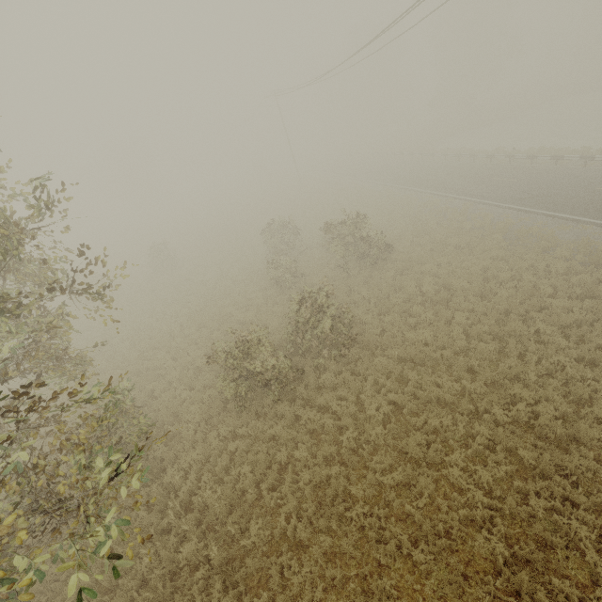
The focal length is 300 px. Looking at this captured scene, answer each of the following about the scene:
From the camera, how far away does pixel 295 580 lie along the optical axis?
22.1ft

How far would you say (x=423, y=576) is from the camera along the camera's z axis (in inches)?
256

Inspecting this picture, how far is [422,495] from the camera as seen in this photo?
7.75m

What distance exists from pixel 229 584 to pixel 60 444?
5.49 m

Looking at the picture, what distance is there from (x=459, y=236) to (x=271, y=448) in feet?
52.3

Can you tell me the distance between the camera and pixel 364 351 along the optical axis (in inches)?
486

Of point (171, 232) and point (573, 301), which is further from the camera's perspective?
point (171, 232)

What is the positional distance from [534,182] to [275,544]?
2601 centimetres

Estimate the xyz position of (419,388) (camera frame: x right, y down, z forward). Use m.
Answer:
(4.07, 3.03, 10.38)

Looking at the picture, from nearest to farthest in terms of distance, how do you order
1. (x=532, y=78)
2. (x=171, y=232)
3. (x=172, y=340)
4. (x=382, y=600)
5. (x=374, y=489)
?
(x=382, y=600)
(x=374, y=489)
(x=172, y=340)
(x=171, y=232)
(x=532, y=78)

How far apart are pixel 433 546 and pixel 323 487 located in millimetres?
2993

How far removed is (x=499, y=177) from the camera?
23.8 metres

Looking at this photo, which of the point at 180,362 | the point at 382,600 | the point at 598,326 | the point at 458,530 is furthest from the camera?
the point at 180,362

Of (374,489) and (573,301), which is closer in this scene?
(374,489)

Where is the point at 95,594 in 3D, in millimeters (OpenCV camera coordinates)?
(-1854, 2651, 2715)

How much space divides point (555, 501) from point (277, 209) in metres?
34.7

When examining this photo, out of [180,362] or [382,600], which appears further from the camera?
[180,362]

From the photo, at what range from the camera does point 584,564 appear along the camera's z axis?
235 inches

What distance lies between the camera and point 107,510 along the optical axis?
464 cm
